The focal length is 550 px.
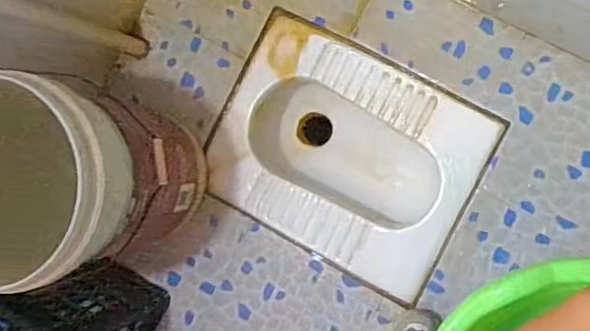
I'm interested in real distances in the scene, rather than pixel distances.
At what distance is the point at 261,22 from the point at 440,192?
49.2 cm

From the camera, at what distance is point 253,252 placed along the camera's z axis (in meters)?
1.163

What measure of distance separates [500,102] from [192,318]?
0.751m

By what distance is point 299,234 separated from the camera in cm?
112.3

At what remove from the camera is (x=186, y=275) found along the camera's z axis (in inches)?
47.30

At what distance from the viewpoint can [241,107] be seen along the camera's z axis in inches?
45.67

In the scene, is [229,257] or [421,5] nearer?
[421,5]

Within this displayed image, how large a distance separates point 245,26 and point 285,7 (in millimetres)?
88

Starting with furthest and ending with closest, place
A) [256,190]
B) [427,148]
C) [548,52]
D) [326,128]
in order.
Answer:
[326,128]
[256,190]
[427,148]
[548,52]

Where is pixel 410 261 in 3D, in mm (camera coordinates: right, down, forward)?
(227, 185, 1049)

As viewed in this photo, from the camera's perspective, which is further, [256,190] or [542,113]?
[256,190]

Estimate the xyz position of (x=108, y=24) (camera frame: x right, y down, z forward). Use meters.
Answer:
(-0.336, -0.268, 1.143)

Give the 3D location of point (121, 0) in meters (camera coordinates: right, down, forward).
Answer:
(-0.318, -0.320, 1.159)

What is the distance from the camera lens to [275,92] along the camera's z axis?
1170 millimetres

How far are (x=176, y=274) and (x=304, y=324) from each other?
279 millimetres

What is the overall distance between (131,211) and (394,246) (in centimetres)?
46.3

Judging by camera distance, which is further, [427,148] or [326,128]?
[326,128]

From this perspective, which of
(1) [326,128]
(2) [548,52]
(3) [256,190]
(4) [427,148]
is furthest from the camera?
(1) [326,128]

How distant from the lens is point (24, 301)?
40.21 inches

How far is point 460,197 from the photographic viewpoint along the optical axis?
101.3 centimetres

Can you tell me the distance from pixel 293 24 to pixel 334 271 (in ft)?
1.625

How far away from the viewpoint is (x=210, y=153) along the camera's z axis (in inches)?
46.07

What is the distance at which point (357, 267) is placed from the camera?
108.4 cm
